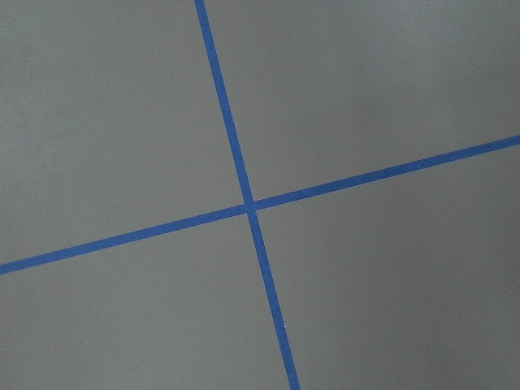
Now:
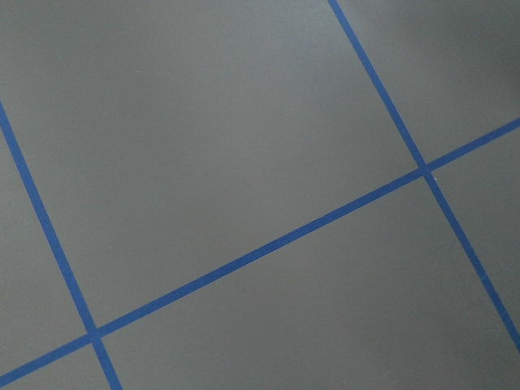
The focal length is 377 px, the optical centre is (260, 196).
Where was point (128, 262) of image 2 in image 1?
[290, 148]
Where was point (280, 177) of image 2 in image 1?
[454, 95]
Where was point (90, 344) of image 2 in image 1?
[246, 214]
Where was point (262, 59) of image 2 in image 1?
out of view
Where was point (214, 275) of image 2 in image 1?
[370, 177]
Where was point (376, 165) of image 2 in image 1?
out of view
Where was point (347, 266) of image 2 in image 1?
[504, 198]
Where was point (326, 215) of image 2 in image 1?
[493, 143]
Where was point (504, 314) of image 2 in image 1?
out of view
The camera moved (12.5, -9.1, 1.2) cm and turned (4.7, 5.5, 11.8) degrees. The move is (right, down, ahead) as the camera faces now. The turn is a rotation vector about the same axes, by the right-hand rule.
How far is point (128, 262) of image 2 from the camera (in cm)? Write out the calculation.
In image 1: (290, 148)
Lens distortion: small
Corrected for the turn = (290, 148) rotated by (-4.7, -5.5, -11.8) degrees = (247, 178)
Shift in x = 247 - 128 = 119 px
Pixels from centre = 247 - 260 = -13 px
Depth = (focal length * move right - pixels from centre * move ahead) / shift = (377 * 12.5 - (-13) * 1.2) / 119 = (4712.5 - (-15.6)) / 119 = 4728.1 / 119 = 39.7 cm
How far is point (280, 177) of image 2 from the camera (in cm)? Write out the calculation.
In image 1: (454, 95)
Lens distortion: small
Corrected for the turn = (454, 95) rotated by (-4.7, -5.5, -11.8) degrees = (387, 99)
Shift in x = 387 - 280 = 107 px
Pixels from centre = 387 - 260 = 127 px
Depth = (focal length * move right - pixels from centre * move ahead) / shift = (377 * 12.5 - 127 * 1.2) / 107 = (4712.5 - 152.4) / 107 = 4560.1 / 107 = 42.6 cm
